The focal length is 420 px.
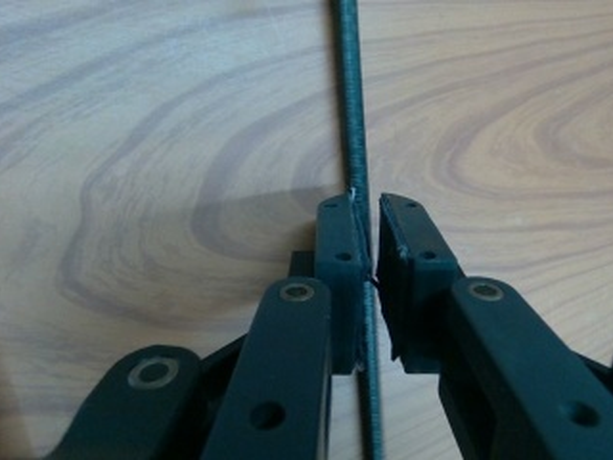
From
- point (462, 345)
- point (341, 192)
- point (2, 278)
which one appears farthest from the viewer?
point (341, 192)

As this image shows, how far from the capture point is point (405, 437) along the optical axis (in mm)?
120

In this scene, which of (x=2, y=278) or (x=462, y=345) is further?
(x=2, y=278)

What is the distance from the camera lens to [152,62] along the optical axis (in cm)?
9.8

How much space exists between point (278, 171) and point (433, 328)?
0.055 m

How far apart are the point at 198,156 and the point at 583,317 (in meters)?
0.147

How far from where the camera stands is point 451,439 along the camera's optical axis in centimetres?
12.6

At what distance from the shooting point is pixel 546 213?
141mm

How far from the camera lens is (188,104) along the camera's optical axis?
10.1 cm

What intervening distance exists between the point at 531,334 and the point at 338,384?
0.059 meters

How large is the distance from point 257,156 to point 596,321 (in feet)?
0.465

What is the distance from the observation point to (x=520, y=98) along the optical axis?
137 mm

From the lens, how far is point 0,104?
0.292 ft

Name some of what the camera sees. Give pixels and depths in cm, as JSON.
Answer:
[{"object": "chopstick", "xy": [345, 94], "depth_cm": 11.3}]

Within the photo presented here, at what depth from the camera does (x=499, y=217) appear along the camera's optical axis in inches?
5.25

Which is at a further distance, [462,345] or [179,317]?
[179,317]

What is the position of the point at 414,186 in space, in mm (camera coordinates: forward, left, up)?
(122, -32, 13)

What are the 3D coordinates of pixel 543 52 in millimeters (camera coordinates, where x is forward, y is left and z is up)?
(142, -85, 64)
